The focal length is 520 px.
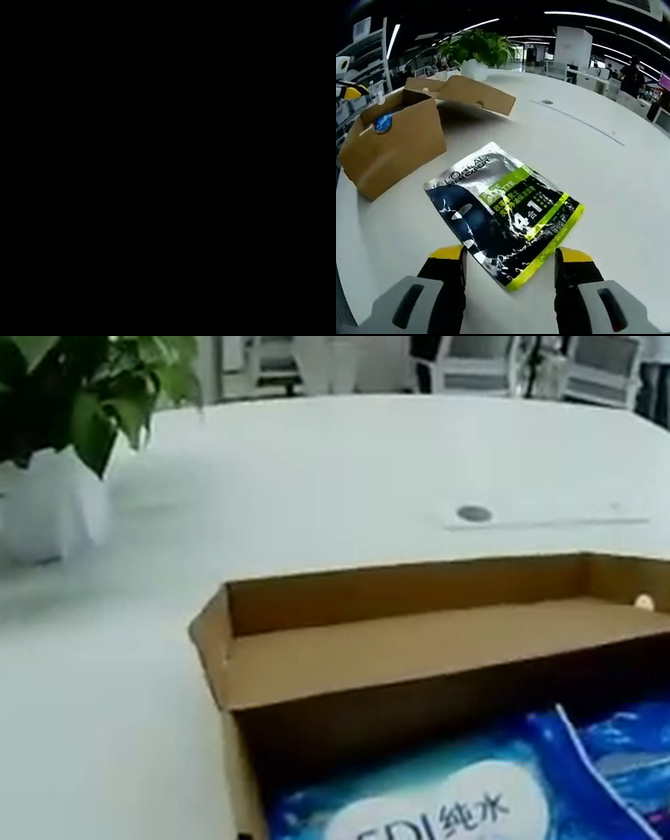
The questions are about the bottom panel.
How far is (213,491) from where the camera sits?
0.639m

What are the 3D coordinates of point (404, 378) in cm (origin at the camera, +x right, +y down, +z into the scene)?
(37.0, -127.2, 294.6)

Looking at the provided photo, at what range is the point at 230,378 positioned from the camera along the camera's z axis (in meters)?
3.166

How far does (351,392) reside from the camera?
288.3 centimetres

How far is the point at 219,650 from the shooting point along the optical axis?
267mm

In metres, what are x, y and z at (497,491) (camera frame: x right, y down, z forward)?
(0.202, -0.126, 0.626)

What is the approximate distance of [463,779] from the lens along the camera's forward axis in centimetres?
23.5

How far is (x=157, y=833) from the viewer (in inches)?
10.29

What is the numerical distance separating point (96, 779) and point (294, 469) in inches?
19.40

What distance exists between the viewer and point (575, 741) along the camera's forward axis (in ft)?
0.741

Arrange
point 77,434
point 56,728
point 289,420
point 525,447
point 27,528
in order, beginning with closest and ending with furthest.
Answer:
point 56,728 → point 77,434 → point 27,528 → point 525,447 → point 289,420

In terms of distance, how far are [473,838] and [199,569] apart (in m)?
0.358

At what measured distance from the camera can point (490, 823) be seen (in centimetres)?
21.6

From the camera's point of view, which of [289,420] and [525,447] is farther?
[289,420]

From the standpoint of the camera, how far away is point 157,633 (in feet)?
1.344

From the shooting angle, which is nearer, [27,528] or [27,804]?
[27,804]

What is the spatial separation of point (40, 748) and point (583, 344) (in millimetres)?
3217

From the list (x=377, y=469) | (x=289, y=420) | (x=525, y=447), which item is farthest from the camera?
(x=289, y=420)

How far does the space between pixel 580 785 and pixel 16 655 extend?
44.4 centimetres

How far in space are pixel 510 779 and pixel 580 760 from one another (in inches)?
1.45

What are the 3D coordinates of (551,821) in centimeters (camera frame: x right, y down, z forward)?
(9.9, 11.1, 21.1)

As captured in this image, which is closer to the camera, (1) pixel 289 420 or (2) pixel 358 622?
(2) pixel 358 622

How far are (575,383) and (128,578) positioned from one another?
306.3cm
